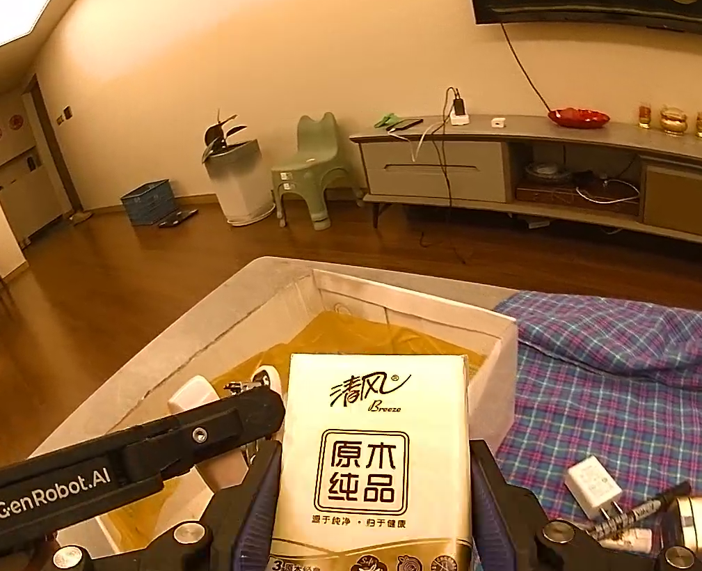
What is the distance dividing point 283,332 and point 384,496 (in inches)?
13.40

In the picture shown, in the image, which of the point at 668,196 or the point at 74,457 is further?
the point at 668,196

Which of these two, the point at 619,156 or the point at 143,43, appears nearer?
the point at 619,156

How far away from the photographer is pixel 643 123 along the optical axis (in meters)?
1.288

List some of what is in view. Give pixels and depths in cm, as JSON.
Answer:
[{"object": "white charger", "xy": [593, 484], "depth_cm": 26.6}, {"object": "TV cabinet", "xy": [617, 174], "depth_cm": 143.1}, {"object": "black marker", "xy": [645, 512], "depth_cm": 23.0}, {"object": "blue plaid cloth", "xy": [687, 390], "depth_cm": 32.7}]

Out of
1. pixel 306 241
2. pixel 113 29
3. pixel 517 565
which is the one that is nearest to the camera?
pixel 517 565

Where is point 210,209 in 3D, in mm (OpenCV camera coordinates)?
(-1014, -563, 2964)

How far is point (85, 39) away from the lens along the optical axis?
2.917m

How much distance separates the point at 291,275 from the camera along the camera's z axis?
0.741m

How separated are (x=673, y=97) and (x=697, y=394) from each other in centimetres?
148.8

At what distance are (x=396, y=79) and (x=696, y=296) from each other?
1.535 m

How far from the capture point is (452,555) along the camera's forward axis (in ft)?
0.257

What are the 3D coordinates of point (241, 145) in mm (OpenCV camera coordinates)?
(-622, -803, 2297)

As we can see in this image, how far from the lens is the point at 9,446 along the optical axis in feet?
4.158

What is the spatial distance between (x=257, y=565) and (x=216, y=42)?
280.4 centimetres

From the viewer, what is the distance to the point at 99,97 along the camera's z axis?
318.1 cm

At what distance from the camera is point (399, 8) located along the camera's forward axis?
1623 mm

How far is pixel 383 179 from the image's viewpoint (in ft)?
5.810
